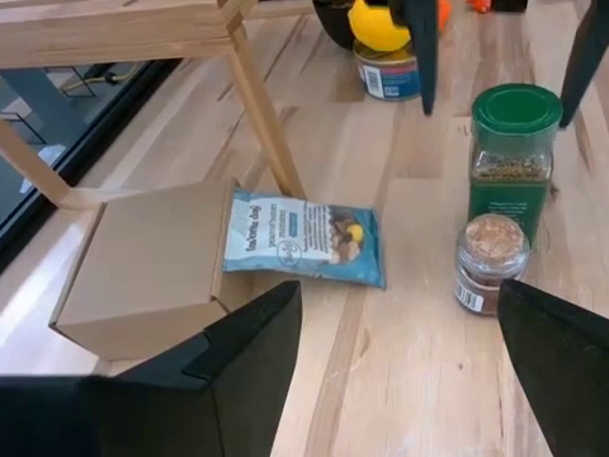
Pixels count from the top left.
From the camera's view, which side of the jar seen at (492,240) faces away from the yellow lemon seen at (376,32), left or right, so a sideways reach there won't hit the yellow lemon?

right

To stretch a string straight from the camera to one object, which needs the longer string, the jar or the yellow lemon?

the yellow lemon

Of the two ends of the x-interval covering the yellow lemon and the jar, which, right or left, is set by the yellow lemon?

left

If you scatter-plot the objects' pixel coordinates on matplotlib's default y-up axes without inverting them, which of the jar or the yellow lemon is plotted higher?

the jar

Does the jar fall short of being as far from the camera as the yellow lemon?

yes

